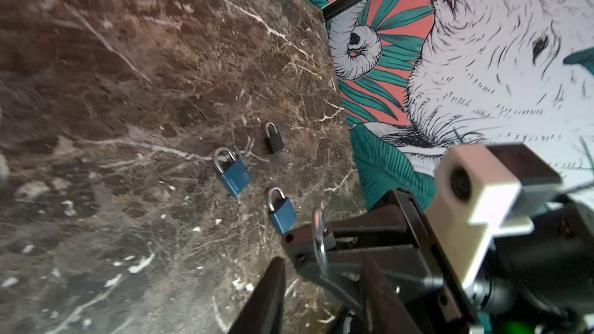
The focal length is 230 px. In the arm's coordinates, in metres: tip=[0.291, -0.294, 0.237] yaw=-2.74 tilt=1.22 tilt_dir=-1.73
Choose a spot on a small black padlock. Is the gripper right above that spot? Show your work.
Small black padlock: at (275, 141)
Spot straight below the gripper: (110, 265)
Offset right in the image ≈ 0.171 m
Offset up in the image ≈ 0.175 m
Image right, in the arm's axes = (cos(yaw), sin(yaw)) = (cos(-2.74), sin(-2.74)) = (-0.920, -0.391)
Image up, in the arm's axes = (-sin(yaw), cos(yaw)) = (0.391, -0.920)
Move = offset right × image right + offset up × image up = 0.171 × (-0.920, -0.391) + 0.175 × (0.391, -0.920) = (-0.089, -0.228) m
New position = tip + move = (0.291, -0.294) + (-0.089, -0.228) = (0.202, -0.522) m
Length of the move = √((-0.089)² + (-0.228)²) = 0.245 m
Lined up (within 0.02 m)? 0.245 ≥ 0.02, so no
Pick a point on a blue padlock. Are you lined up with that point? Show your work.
Blue padlock: at (236, 177)
Spot straight below the gripper: (110, 265)
Offset right in the image ≈ 0.105 m
Offset up in the image ≈ 0.098 m
Image right, in the arm's axes = (cos(yaw), sin(yaw)) = (cos(-2.74), sin(-2.74)) = (-0.920, -0.391)
Image up, in the arm's axes = (-sin(yaw), cos(yaw)) = (0.391, -0.920)
Move = offset right × image right + offset up × image up = 0.105 × (-0.920, -0.391) + 0.098 × (0.391, -0.920) = (-0.058, -0.131) m
New position = tip + move = (0.291, -0.294) + (-0.058, -0.131) = (0.233, -0.425) m
Length of the move = √((-0.058)² + (-0.131)²) = 0.143 m
Lined up (within 0.02 m)? 0.143 ≥ 0.02, so no
